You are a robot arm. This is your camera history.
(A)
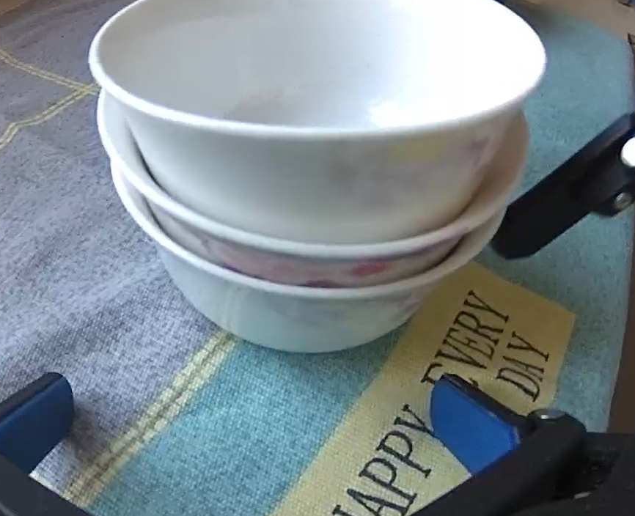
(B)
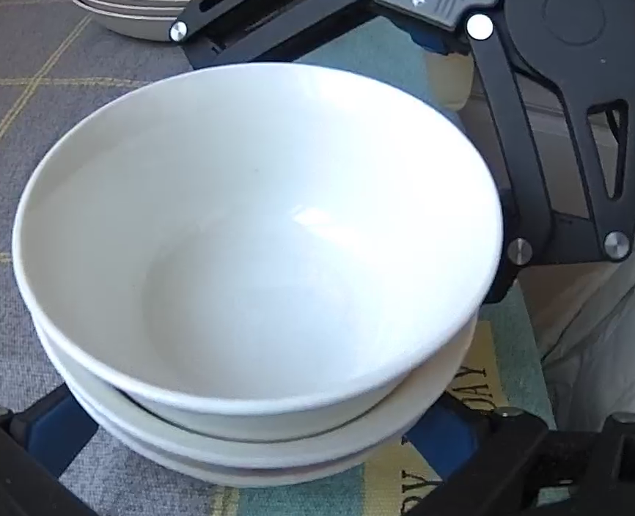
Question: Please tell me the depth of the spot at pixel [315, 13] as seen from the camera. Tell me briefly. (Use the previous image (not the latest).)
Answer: Maybe 16.7 cm.

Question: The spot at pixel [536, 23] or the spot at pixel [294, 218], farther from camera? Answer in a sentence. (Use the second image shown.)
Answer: The spot at pixel [294, 218] is deeper.

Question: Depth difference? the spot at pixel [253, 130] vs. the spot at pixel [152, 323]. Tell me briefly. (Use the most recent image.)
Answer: 2.2 cm, approximately.

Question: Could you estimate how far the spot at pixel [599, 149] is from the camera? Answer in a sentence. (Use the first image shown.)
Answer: It's 12.6 cm away.

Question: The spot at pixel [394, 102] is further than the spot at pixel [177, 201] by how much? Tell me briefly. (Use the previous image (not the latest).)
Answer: 6.4 cm behind.

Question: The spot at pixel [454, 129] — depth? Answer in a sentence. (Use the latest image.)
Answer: I'd say 13.4 cm.

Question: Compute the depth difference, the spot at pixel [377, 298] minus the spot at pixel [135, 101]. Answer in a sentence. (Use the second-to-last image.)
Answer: It's 3.2 cm farther away.

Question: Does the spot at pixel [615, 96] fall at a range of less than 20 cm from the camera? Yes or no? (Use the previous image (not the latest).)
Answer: No

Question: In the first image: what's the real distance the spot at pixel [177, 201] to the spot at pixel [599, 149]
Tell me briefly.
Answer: roughly 10.5 cm

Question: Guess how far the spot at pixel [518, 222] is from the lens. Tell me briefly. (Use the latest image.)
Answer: Around 14.7 cm.

